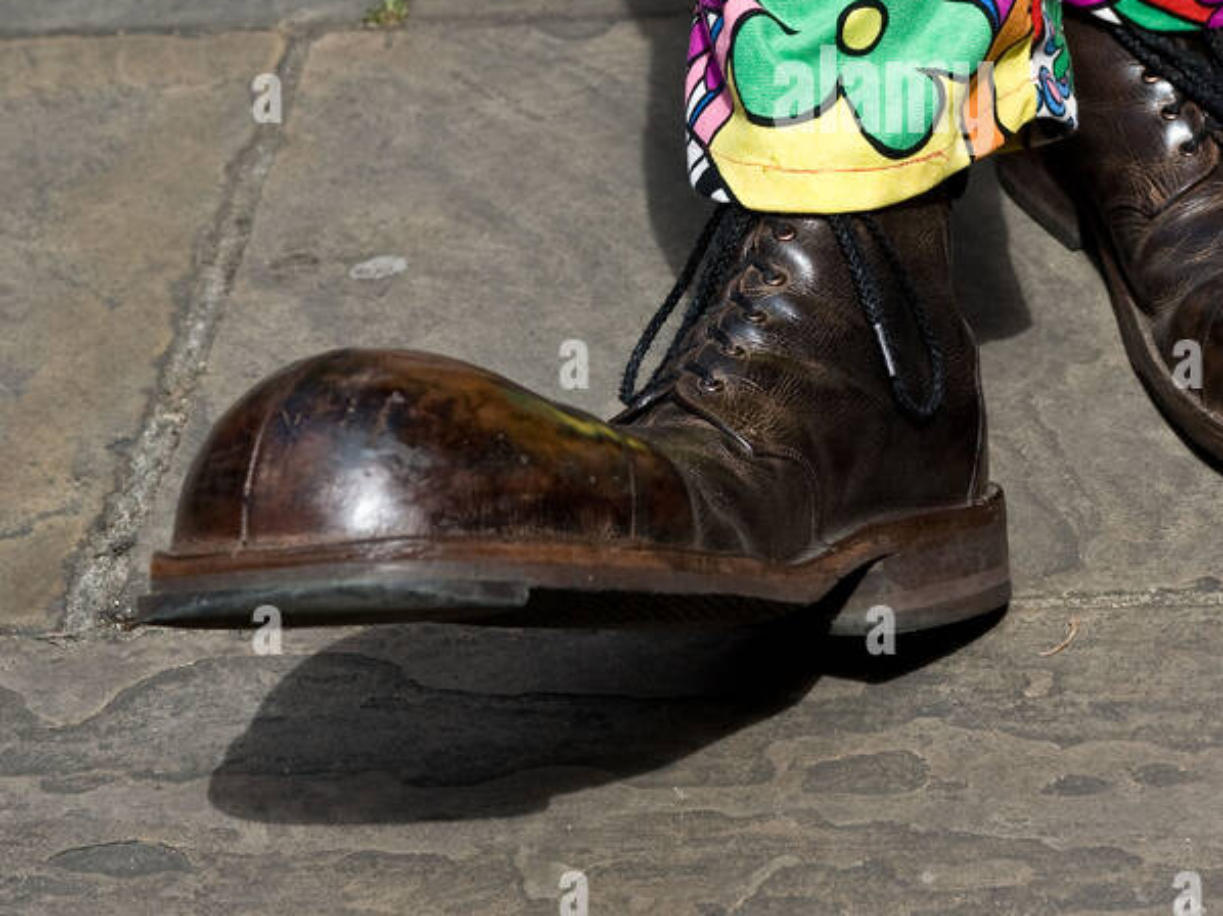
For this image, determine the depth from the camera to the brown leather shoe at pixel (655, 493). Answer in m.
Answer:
about 1.87 metres
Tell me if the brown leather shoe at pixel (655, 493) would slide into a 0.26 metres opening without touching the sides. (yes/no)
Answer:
yes
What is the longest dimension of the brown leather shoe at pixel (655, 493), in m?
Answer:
about 0.36 metres
